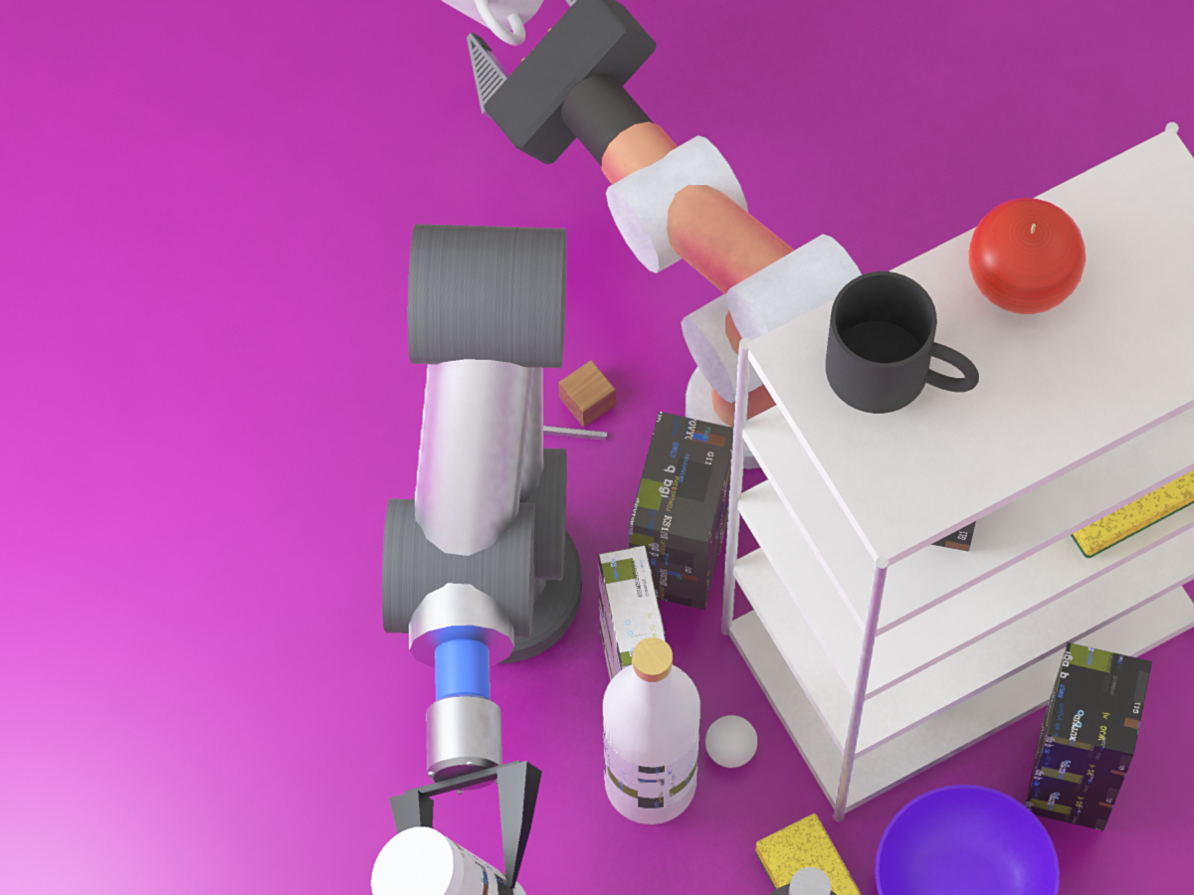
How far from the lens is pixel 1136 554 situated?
2810 mm

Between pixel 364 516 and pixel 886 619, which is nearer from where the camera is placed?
pixel 886 619

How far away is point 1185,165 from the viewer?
261.7 centimetres

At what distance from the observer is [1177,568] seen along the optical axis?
2.945 metres

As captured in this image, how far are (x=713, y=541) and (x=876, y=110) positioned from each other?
489mm

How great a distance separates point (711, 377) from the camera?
9.938 ft

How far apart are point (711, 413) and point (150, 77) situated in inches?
23.99

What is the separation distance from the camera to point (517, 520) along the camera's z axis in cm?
285.5

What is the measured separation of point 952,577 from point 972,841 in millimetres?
438

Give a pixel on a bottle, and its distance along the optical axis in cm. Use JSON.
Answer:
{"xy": [651, 736], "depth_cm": 284.3}

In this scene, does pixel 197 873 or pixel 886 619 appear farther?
pixel 197 873

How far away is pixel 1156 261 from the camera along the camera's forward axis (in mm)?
2588

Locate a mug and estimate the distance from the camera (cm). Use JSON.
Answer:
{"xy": [888, 344], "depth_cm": 256.0}

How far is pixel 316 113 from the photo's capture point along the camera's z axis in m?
3.291

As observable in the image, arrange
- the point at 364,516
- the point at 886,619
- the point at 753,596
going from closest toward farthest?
the point at 886,619 < the point at 753,596 < the point at 364,516

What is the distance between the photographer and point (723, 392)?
302.0cm

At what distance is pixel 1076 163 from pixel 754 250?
1.652 feet

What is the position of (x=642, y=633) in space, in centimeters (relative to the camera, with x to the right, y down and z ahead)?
(3.6, 14.7, 290.4)

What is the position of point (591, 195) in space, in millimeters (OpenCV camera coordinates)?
(-5, -223, 3256)
